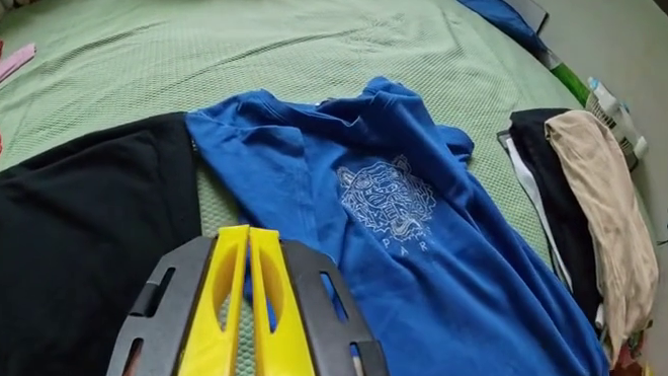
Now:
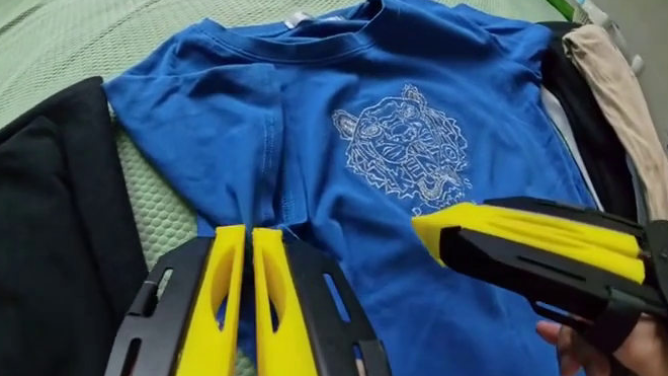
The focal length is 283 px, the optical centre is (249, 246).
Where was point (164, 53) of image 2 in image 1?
[229, 105]
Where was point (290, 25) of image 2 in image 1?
[318, 103]
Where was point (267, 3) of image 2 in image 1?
[311, 80]
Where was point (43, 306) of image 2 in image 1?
[131, 245]
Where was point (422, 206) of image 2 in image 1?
[391, 238]
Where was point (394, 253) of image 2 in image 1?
[362, 264]
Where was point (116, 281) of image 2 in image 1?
[183, 240]
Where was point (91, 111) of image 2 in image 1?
[179, 136]
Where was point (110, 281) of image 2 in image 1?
[180, 239]
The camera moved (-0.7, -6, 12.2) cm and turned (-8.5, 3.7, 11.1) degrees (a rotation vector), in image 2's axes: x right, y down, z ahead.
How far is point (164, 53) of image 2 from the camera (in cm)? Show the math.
Match in image 1: (229, 105)
Lens distortion: too large to triangulate
Depth by eye ~ 26.6 cm
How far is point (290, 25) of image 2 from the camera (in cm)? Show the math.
Match in image 1: (318, 103)
Lens distortion: too large to triangulate
Depth by eye ~ 27.4 cm
